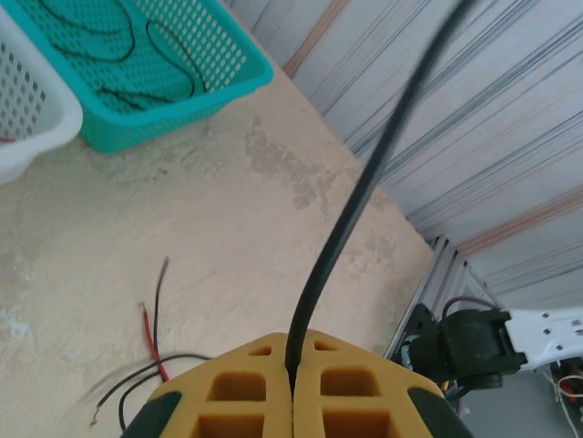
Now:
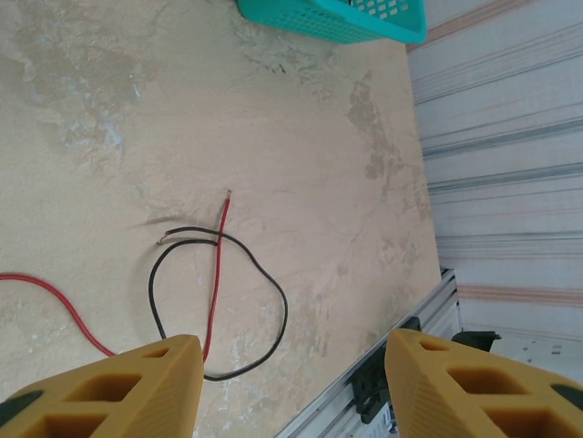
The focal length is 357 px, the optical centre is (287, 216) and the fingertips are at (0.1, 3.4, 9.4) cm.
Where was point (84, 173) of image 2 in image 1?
[2, 375]
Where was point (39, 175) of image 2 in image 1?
out of view
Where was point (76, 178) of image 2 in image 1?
out of view
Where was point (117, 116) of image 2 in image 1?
[16, 308]
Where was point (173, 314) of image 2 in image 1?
out of view
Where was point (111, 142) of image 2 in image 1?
[19, 333]
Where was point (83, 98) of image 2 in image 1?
out of view
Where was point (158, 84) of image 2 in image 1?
[44, 258]
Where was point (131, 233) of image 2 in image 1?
[71, 399]
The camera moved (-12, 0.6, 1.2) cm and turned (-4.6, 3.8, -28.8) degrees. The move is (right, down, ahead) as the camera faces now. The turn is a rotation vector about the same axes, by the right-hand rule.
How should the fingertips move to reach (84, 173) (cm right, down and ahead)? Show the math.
Match in image 1: (2, 375)
Lens distortion: small
Without the rotation = (2, 375) rotated by (4.6, -3.8, 28.8) degrees = (-71, 184)
Disparity in x = -71 - 84 = -155 px
Pixels from centre = -71 - 287 = -358 px
Depth = (focal length * move right - pixels from centre * move ahead) / disparity = (357 * (-12) - (-358) * 1.2) / (-155) = (-4284 - (-429.6)) / (-155) = -3854.4 / (-155) = 24.9 cm
Right of the camera ~ -14.4 cm
Down from the camera ~ -3.0 cm
Offset = (right, down, depth) - fingertips = (-14.4, -3.0, 24.9) - (0.1, 3.4, 9.4) = (-14.5, -6.4, 15.5) cm
Between the fingers? no
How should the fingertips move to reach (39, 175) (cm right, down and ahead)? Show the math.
Match in image 1: out of view, so can't triangulate
Estimated depth ~ 22.6 cm
Right of the camera ~ -16.0 cm
Down from the camera ~ -2.6 cm
Offset = (right, down, depth) - fingertips = (-16.0, -2.6, 22.6) - (0.1, 3.4, 9.4) = (-16.1, -6.0, 13.2) cm
Between the fingers? no
